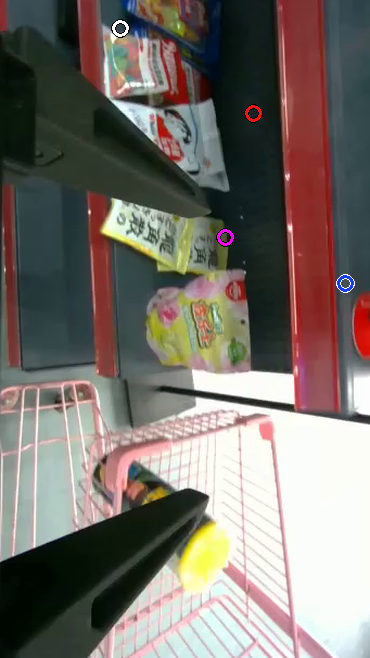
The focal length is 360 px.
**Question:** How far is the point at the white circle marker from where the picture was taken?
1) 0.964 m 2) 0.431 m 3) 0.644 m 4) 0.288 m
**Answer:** 3

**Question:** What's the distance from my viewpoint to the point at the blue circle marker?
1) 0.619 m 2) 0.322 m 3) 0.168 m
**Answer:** 2

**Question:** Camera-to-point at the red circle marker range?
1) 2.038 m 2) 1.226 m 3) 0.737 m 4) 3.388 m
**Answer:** 3

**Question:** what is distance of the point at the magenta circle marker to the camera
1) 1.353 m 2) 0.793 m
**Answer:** 2

